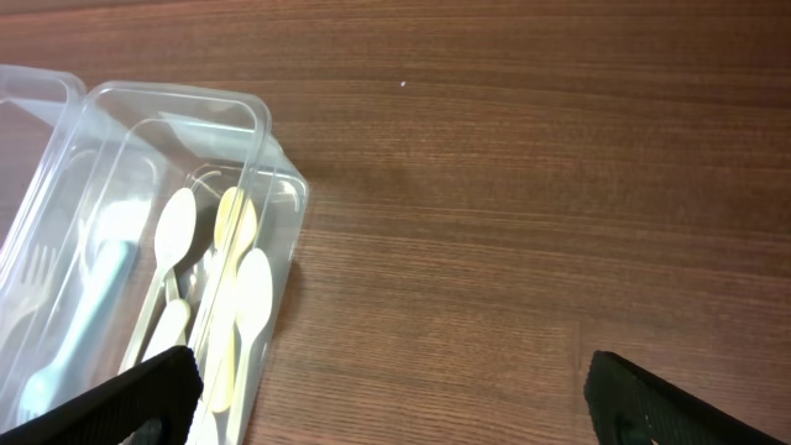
Compute the distance along the gripper's forward axis from the finger tips to the container @ <150, 140>. Give it in inches. -> 8.6 inches or so.
tcp to the spoon @ <179, 211> along the approach axis, how far
Give it in inches. -> Still 8.2 inches.
So how far away from us is the light blue plastic fork @ <114, 260> in this picture? Give it in inches. -> Close to 12.5 inches.
does the gripper need to shift right to line up with the container @ <150, 140>
Reply YES or NO. -> NO
How big is the sideways gap from the hand to the light blue plastic fork @ <114, 260>, and which way? Give it in inches. -> About 8.7 inches to the left.
which way to nudge the arm for the spoon @ <179, 211>, left or right -> Pretty sure it's left.
